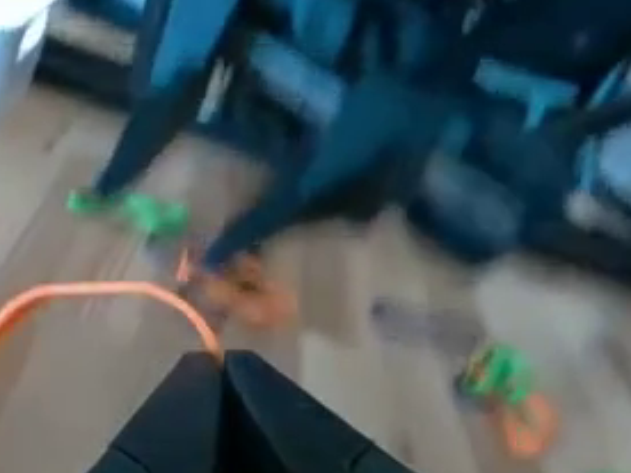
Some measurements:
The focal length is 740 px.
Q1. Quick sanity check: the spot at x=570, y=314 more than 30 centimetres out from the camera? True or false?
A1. true

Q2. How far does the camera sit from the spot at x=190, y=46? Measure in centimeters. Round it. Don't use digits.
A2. twenty-two centimetres

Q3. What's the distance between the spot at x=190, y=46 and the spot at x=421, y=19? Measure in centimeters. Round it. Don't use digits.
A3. seven centimetres

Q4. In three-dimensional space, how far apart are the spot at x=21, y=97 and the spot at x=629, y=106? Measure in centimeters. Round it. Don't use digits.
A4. forty-three centimetres

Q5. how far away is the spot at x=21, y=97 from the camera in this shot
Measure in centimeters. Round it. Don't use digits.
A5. fifty centimetres

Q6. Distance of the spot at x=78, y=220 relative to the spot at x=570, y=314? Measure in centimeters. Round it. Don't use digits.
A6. thirty-six centimetres

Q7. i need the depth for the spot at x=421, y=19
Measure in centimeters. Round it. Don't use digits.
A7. twenty-four centimetres

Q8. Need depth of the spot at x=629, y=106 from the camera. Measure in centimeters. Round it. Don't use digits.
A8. fifty-eight centimetres

